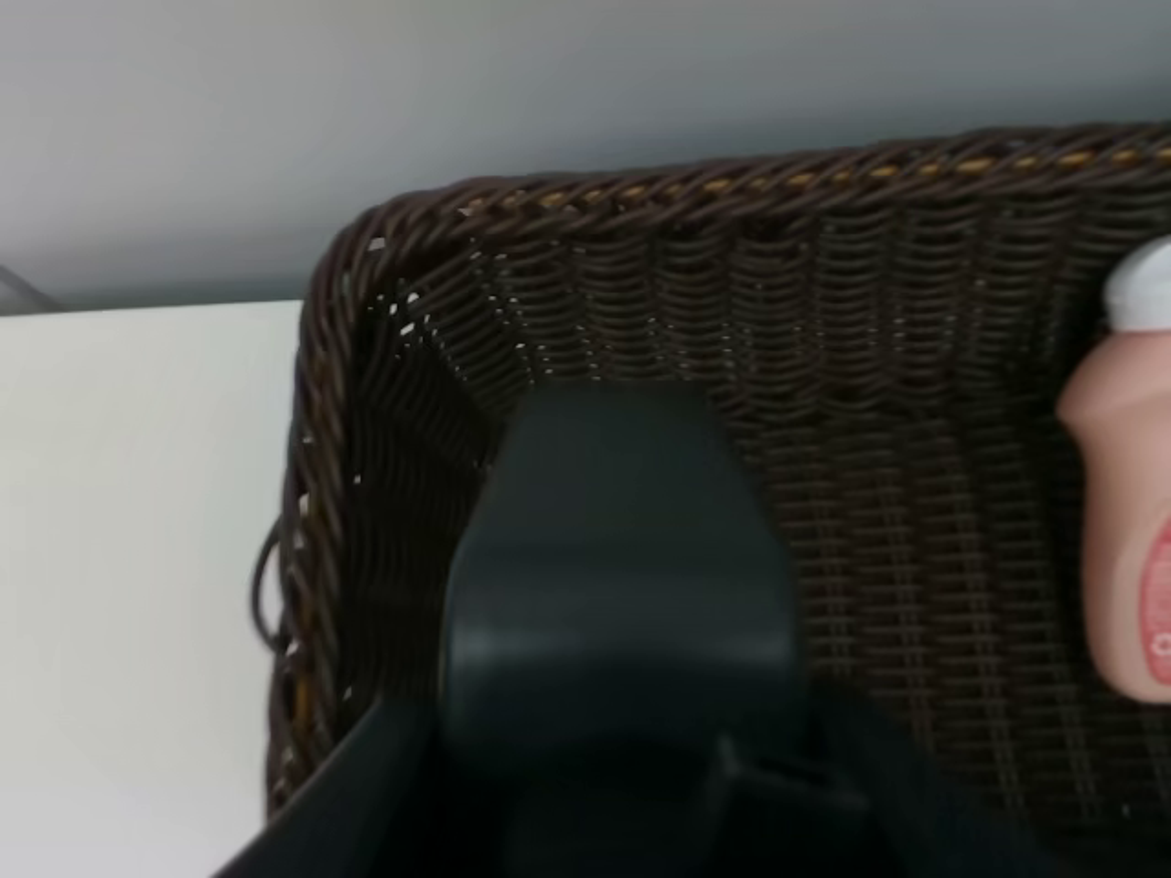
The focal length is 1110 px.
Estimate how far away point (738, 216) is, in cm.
26.5
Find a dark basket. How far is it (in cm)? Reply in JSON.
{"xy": [880, 310], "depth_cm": 30.3}
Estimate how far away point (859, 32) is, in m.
0.293
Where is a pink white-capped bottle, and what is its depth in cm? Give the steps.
Pixel: (1117, 401)
Opposite edges: (1114, 275), (1114, 686)
Span in the image = 686 - 275 = 411 px
Real span ≈ 10.0 cm
Depth = focal length · real span / span in the image = 1110 · 10.0 / 411 = 27.0 cm
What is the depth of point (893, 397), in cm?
33.6
